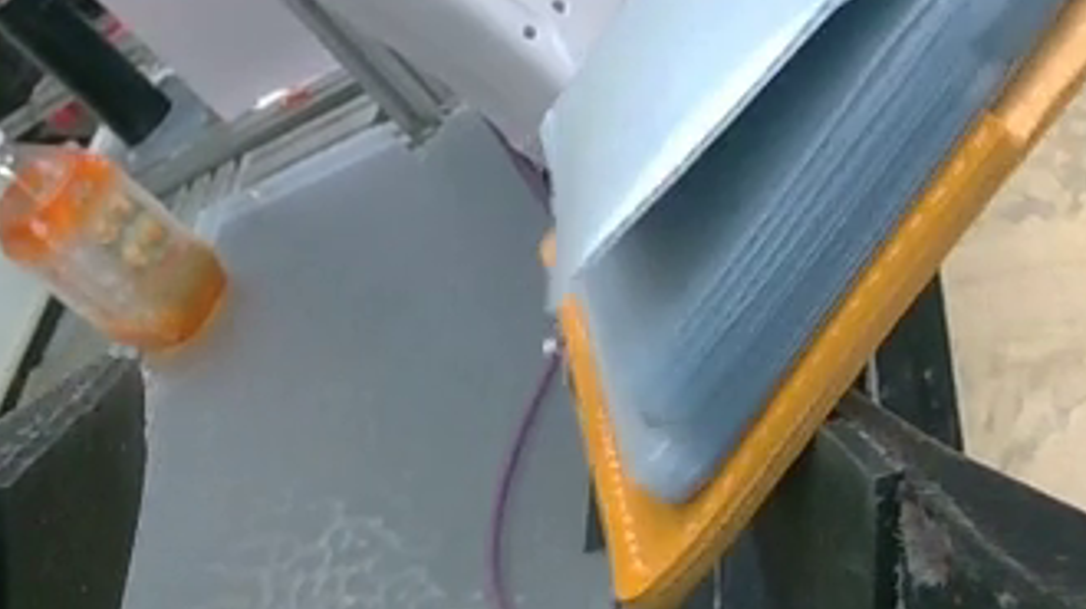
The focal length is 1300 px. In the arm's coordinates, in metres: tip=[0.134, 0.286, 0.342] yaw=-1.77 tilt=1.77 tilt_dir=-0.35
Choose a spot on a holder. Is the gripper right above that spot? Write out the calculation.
Holder: pixel (853, 133)
Going straight down, the gripper lands: below the image
Gap right in the image: about 0.054 m
Gap up in the image: about -0.011 m, ignoring height (the point only appears above the landing spot because of the viewpoint)
Image right, in the arm's axes = (cos(yaw), sin(yaw)) = (cos(-1.77), sin(-1.77)) = (-0.198, -0.980)
Image up, in the arm's axes = (-sin(yaw), cos(yaw)) = (0.980, -0.198)
Move = gap right * image right + gap up * image up = 0.054 * (-0.198, -0.980) + (-0.011) * (0.980, -0.198) = (-0.021, -0.051) m
Target = tip + move = (0.134, 0.286) + (-0.021, -0.051) = (0.113, 0.235) m
Length of the move = sqrt((-0.021)^2 + (-0.051)^2) = 0.055 m
Lined up (within 0.02 m)? 0.055 >= 0.02, so no
